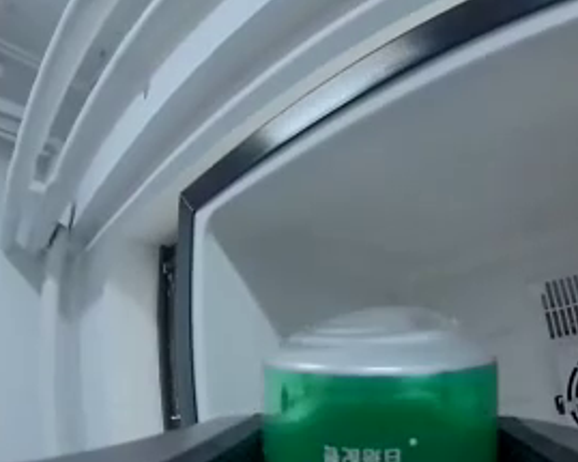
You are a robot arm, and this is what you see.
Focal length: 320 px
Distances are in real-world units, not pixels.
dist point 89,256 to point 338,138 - 2.292 m
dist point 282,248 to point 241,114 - 0.892 m
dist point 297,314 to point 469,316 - 0.160 m
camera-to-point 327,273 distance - 0.218 m
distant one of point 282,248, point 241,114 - point 241,114
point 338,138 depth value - 0.122 m
